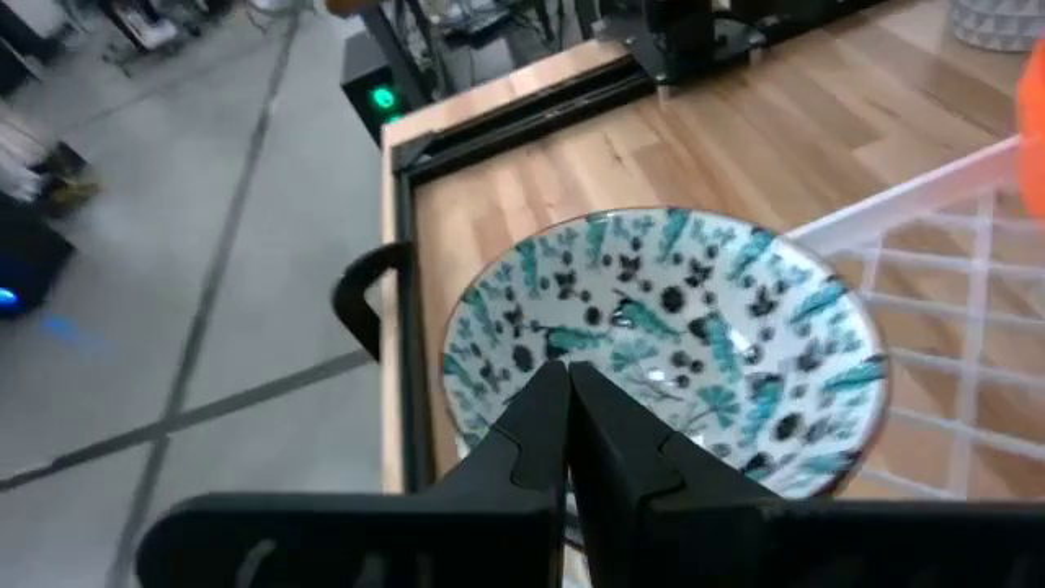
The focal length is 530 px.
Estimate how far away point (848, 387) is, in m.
0.141
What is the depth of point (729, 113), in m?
0.548
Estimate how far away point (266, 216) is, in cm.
246.7
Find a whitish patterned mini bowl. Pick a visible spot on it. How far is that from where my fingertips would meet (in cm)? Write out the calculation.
Where the fingertips would meet: pixel (575, 391), depth ≈ 11.0 cm
Whitish patterned mini bowl: pixel (662, 293), depth ≈ 19.8 cm
Ahead = object depth - fingertip depth = 19.8 - 11.0 = 8.8 cm
Right of the fingertips ≈ 4.0 cm
Down from the fingertips ≈ -2.1 cm
Straight-line distance = √(ahead² + right² + down²) = √(8.8² + 4.0² + (-2.1)²) = 9.9 cm
